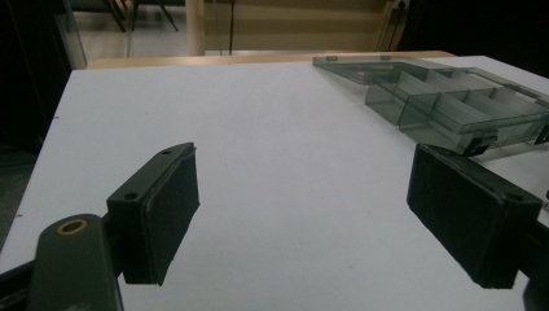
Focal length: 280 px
| the surface at x=118, y=91 distance from viewpoint | 32.9 cm |
| point-to-point distance the surface at x=431, y=248–the surface at x=118, y=91 | 35.1 cm |
| the surface at x=435, y=241 depth estimate | 19.6 cm |
| greater camera distance (the surface at x=48, y=80, the surface at x=237, y=128) | the surface at x=48, y=80 |
